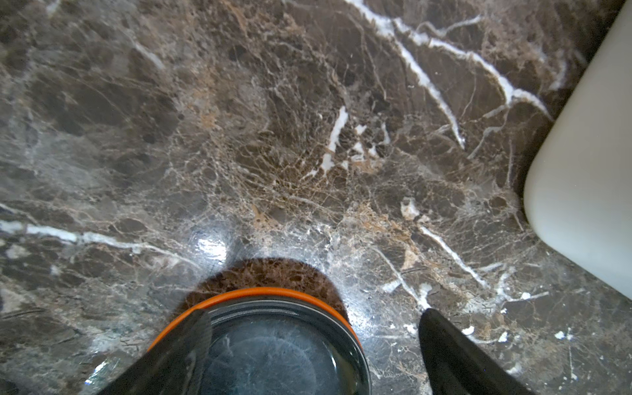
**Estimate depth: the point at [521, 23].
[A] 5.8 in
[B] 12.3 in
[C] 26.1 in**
[A] 5.8 in

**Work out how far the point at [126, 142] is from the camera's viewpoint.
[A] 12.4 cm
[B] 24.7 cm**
[A] 12.4 cm

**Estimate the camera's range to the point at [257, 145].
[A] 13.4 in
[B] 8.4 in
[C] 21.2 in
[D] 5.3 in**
[D] 5.3 in

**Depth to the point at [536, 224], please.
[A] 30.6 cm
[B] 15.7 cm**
[B] 15.7 cm

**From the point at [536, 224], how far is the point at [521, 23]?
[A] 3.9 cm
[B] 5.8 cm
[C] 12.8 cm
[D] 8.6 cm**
[C] 12.8 cm

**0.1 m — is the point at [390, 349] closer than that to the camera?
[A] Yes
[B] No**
[B] No

